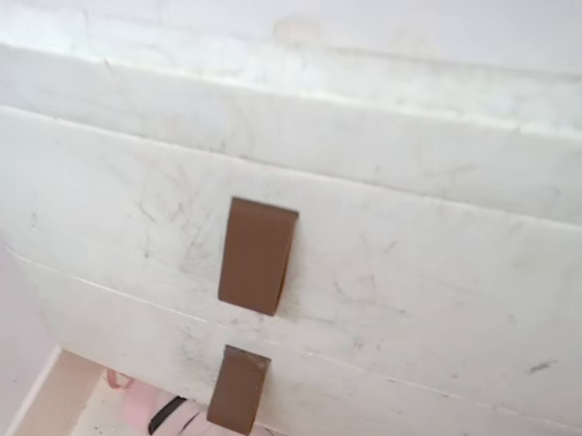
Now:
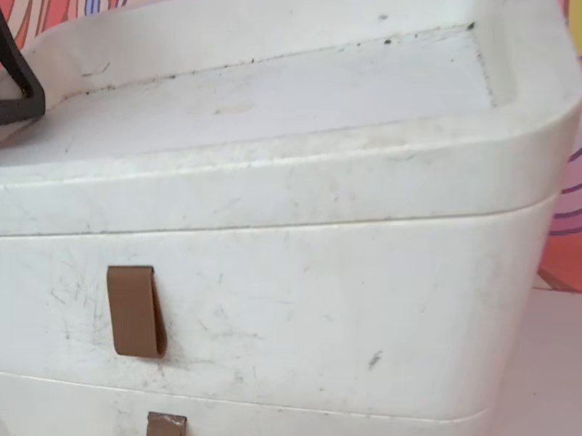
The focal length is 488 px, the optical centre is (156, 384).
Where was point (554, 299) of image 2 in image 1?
out of view
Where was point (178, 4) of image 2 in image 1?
out of view
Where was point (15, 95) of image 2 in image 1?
out of view
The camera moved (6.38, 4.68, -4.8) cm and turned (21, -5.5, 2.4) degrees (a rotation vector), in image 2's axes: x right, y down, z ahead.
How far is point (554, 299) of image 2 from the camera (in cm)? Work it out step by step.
Same point in image 1: out of view, so can't triangulate
Depth by eye ≈ 45.3 cm
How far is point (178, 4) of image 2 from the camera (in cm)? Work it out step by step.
Same point in image 1: out of view, so can't triangulate
Depth by eye ≈ 30.4 cm
